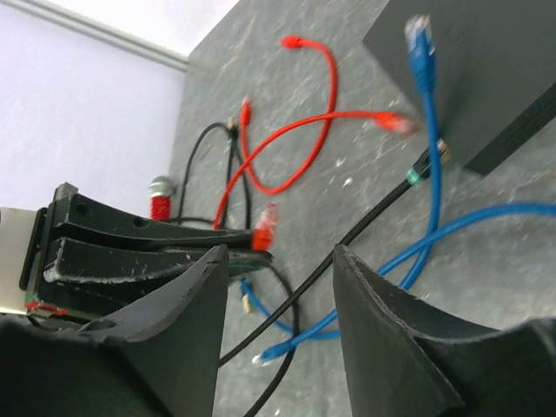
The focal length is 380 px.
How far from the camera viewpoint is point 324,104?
0.39 meters

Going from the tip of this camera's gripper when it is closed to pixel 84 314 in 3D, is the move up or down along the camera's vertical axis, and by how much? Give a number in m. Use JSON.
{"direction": "down", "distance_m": 0.038}

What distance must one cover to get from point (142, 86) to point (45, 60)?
7.69 inches

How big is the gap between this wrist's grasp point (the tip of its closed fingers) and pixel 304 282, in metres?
0.21

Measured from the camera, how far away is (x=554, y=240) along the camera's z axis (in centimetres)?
19.2

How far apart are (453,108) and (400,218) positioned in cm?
8.7

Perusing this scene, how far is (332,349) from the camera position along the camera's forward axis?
1.035 feet

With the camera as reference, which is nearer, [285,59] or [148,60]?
[285,59]

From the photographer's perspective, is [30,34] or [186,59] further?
[186,59]

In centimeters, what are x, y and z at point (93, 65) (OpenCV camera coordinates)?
(-40.9, -31.7, 83.5)

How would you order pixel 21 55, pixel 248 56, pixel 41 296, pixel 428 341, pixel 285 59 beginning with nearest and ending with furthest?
pixel 428 341
pixel 41 296
pixel 285 59
pixel 248 56
pixel 21 55

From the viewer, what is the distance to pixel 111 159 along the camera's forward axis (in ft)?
2.79

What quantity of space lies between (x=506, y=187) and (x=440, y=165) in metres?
0.05

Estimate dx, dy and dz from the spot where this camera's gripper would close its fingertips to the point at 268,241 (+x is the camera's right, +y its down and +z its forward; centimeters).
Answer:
(-0.7, 0.3, 8.1)

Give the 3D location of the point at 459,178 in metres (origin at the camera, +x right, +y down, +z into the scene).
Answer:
(0.119, -0.020, 0.244)

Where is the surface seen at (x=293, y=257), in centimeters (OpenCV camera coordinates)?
(1.6, 5.1, 38.8)

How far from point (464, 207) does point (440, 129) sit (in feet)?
0.17

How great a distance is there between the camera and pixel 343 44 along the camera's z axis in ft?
1.24

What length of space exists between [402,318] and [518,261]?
6.60 inches

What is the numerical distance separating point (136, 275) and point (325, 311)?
18.0 cm

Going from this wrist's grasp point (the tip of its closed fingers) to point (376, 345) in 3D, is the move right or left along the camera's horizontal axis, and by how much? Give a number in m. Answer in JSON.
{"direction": "right", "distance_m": 0.019}

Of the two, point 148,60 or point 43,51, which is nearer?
point 43,51

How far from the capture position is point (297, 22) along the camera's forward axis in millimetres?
466

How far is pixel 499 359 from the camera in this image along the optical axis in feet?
0.13

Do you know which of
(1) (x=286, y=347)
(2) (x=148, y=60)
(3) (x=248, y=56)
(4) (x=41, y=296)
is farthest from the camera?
(2) (x=148, y=60)

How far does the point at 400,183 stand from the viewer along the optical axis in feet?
0.88

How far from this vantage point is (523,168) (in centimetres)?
21.1
